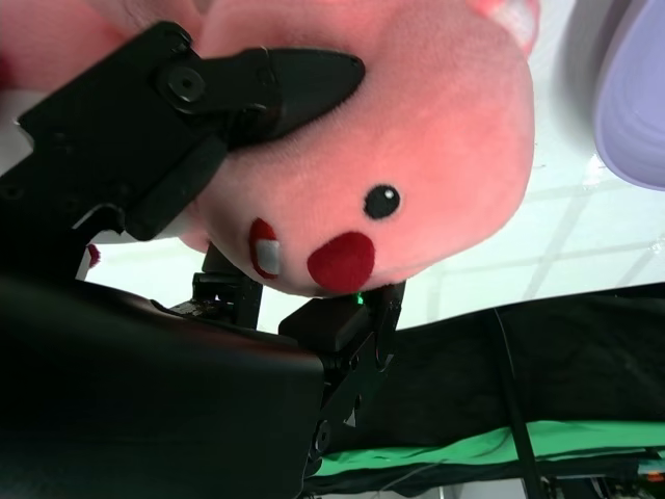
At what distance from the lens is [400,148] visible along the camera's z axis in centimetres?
9.4

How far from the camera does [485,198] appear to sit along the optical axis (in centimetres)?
10.6

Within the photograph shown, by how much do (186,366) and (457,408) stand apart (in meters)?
0.72

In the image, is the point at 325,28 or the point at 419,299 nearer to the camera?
the point at 325,28

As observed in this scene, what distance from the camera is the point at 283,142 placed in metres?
0.09

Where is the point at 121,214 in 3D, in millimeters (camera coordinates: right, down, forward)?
(-36, -6, 69)

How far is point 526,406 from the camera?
2.171 ft

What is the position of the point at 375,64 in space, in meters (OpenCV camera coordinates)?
(0.009, -0.043, 0.095)

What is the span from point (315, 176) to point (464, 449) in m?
0.70

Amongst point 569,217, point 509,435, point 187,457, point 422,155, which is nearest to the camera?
point 187,457

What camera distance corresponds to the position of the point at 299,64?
8.4 cm

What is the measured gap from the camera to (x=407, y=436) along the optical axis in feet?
2.29

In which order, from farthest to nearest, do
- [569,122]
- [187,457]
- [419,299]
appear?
[419,299] > [569,122] > [187,457]

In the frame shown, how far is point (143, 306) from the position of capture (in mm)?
64

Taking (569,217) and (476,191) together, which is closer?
(476,191)

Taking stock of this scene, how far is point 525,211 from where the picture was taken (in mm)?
281

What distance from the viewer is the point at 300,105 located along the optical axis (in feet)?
0.28

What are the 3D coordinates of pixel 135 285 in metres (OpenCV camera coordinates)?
(-0.156, 0.026, 0.319)

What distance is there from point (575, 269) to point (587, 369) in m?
0.42

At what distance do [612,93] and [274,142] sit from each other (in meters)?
0.16

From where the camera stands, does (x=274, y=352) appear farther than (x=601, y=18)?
No

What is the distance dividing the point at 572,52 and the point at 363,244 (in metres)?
0.15
